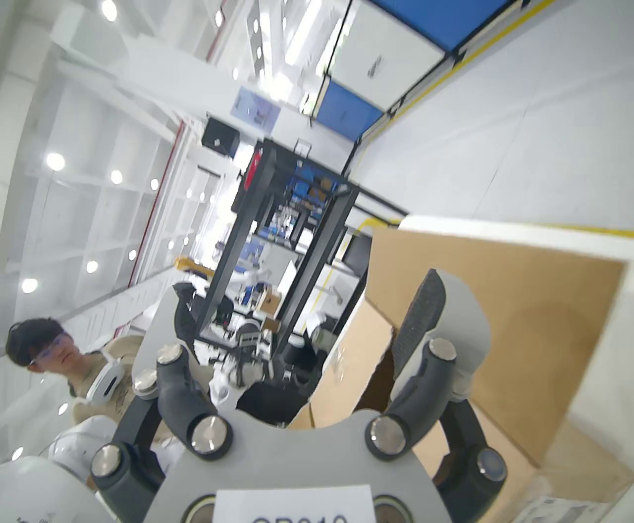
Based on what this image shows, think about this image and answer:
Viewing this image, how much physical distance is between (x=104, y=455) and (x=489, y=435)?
0.209 meters

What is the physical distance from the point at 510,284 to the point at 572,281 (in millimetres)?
40

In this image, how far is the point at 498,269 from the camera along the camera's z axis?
0.186 m

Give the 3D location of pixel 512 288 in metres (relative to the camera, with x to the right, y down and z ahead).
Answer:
(0.147, 0.025, 0.170)

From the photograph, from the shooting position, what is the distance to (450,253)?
0.787 ft

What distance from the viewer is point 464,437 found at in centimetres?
6.5

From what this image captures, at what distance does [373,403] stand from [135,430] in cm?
29.5

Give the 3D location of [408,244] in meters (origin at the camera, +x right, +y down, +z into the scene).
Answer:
(0.127, -0.014, 0.317)

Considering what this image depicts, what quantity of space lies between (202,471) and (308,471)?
0.023 m

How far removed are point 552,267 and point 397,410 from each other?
16.3 centimetres

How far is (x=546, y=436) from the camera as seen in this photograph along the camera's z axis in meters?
0.120

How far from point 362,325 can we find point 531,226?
0.982 ft

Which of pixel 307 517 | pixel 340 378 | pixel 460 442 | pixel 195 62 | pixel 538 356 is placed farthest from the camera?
pixel 195 62

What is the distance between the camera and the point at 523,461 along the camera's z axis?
0.126 meters

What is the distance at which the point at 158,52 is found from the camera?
10.129 feet

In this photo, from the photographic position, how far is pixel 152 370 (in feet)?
0.259

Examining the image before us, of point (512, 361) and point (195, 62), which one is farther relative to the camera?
point (195, 62)

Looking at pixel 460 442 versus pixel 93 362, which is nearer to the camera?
pixel 460 442

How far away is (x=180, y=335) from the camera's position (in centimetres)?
8.8

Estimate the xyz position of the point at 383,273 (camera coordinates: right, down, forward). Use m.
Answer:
(0.106, 0.027, 0.362)

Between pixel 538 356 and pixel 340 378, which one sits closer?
pixel 538 356

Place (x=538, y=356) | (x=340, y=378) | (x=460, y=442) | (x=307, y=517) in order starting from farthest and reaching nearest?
(x=340, y=378), (x=538, y=356), (x=460, y=442), (x=307, y=517)

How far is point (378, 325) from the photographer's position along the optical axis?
1.075ft
